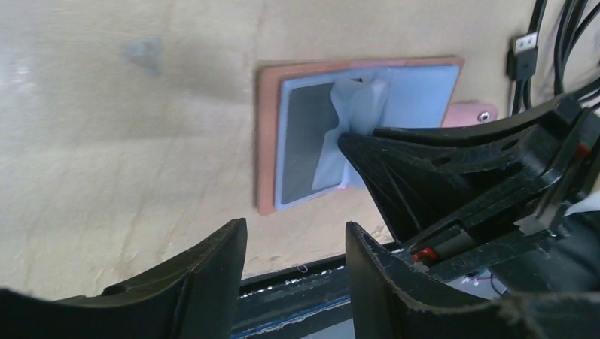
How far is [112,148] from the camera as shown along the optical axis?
0.162 meters

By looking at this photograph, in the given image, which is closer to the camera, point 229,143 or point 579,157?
point 579,157

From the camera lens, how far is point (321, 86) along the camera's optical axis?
18.9 cm

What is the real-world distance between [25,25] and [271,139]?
0.391ft

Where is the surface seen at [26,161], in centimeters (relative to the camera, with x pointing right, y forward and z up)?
(-12.2, 14.8, 0.4)

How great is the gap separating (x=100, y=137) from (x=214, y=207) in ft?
0.261

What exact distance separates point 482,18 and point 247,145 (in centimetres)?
18.8

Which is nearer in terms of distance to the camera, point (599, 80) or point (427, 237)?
point (427, 237)

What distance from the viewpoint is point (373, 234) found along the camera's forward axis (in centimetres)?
33.0

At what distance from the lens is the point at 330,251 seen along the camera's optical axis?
31.0cm

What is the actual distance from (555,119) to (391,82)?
0.101 metres

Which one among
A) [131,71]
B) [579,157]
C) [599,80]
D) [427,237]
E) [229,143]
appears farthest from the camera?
[599,80]

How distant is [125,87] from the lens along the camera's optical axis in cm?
14.9

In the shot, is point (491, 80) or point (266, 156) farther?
point (491, 80)

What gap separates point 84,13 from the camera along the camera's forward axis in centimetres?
12.8

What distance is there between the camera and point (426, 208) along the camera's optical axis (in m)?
0.180

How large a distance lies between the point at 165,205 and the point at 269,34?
0.115 meters

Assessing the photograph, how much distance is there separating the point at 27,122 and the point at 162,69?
5.9 centimetres

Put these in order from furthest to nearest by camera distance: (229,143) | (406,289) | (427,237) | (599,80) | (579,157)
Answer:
(599,80) > (229,143) > (427,237) > (579,157) > (406,289)

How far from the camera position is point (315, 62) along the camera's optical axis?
0.607 feet

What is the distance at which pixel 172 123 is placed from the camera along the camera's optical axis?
0.553 ft

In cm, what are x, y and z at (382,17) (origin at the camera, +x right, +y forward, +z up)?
(4.8, 18.8, 8.9)

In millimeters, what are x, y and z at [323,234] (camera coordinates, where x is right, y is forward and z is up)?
(21, 289, -59)
